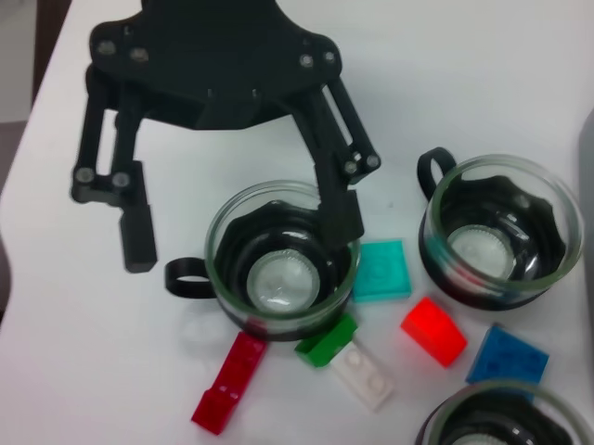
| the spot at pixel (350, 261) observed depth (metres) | 0.27 |
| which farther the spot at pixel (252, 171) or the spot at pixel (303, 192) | spot at pixel (252, 171) |
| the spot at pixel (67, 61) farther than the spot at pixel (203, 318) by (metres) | 0.08 |
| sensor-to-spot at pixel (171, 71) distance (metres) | 0.19 |
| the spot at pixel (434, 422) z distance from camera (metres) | 0.24 |
